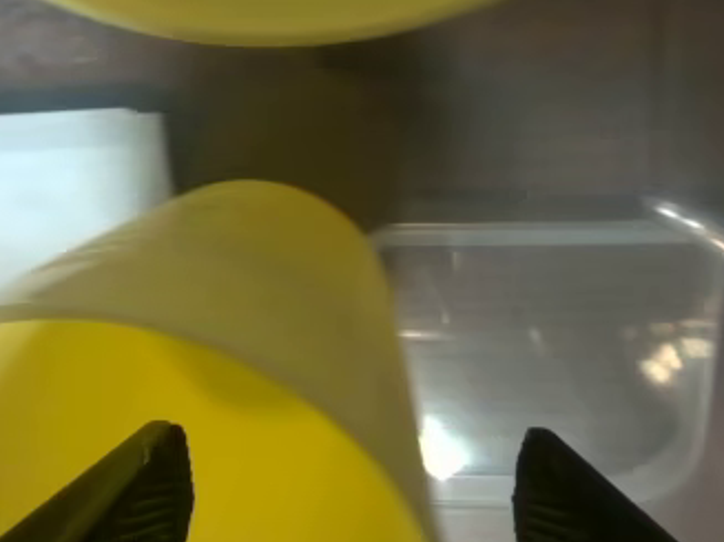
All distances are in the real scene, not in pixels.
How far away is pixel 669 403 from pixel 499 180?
6.9 centimetres

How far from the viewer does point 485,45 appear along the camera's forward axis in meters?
0.142

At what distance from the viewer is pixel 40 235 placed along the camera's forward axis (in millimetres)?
160

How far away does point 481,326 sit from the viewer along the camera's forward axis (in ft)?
0.545

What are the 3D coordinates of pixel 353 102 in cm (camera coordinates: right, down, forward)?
(-0.2, -3.5, 14.7)

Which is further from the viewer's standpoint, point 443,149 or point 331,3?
point 443,149

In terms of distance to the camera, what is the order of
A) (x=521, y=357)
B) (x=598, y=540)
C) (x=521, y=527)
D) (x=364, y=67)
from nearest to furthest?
(x=598, y=540) → (x=521, y=527) → (x=364, y=67) → (x=521, y=357)

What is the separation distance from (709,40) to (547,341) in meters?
0.072

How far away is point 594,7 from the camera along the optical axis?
0.139m

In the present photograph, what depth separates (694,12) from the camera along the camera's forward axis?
139mm

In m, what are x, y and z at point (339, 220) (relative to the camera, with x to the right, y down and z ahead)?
(-0.005, -0.011, 0.153)

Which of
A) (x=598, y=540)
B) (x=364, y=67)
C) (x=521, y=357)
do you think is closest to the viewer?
(x=598, y=540)

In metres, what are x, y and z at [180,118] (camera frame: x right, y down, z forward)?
(-0.039, -0.032, 0.150)

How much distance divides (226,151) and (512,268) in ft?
0.222

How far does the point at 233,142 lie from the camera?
0.151m

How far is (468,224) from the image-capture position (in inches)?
6.17

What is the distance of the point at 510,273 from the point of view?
16.1 cm

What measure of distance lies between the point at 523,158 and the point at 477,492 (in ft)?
0.282

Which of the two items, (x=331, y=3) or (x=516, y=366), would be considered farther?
(x=516, y=366)

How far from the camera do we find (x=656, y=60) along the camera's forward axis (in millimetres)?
143

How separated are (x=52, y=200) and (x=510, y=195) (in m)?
0.100

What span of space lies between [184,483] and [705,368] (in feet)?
0.411

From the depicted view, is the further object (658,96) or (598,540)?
(658,96)
